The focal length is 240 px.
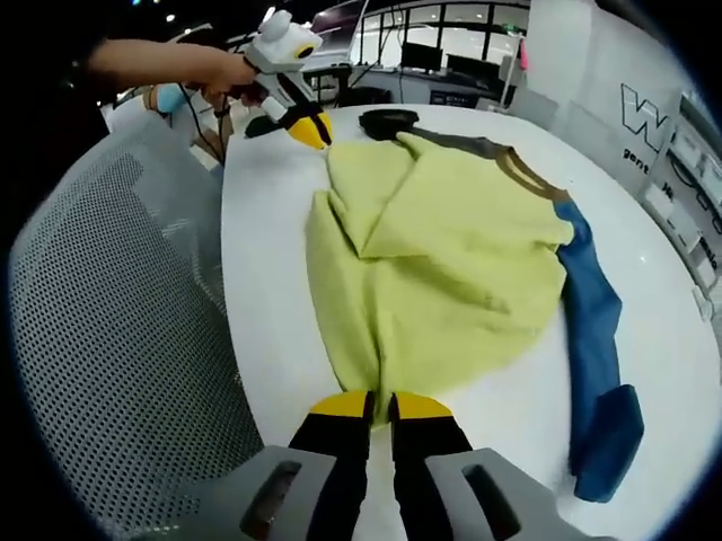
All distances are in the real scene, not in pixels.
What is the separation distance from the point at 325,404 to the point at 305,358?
0.046 m

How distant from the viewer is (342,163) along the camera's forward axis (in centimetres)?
25.9

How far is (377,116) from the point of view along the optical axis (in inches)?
12.95

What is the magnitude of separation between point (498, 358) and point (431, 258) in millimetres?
82

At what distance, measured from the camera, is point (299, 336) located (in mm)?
140

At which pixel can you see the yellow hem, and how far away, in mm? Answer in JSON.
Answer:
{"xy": [378, 378], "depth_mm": 118}

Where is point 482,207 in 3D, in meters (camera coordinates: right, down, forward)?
(0.110, -0.076, 0.218)

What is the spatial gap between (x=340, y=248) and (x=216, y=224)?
200mm

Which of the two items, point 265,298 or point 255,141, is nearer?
point 265,298

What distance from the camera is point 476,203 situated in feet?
0.728

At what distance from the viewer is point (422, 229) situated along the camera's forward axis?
181 millimetres

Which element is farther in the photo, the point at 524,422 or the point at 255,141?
the point at 255,141

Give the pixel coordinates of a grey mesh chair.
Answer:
(114,338)

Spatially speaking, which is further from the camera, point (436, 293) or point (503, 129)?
point (503, 129)

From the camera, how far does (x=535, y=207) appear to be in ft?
0.781

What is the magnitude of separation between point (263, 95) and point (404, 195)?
215 millimetres

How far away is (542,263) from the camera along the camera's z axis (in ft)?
0.552

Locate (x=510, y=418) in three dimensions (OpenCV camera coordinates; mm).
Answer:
(83, 83, 110)

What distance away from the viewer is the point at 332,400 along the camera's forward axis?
94 millimetres
